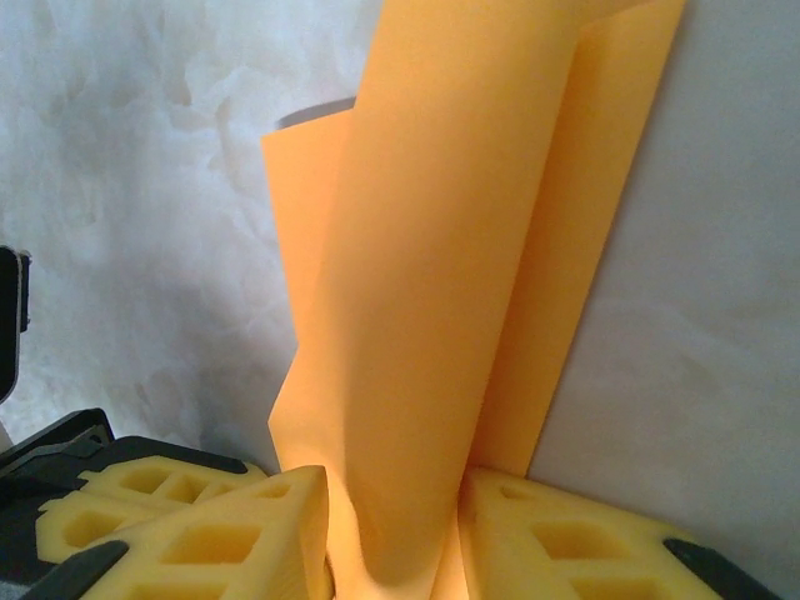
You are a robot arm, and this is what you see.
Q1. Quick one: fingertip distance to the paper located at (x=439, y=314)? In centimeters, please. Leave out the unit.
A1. 3.9

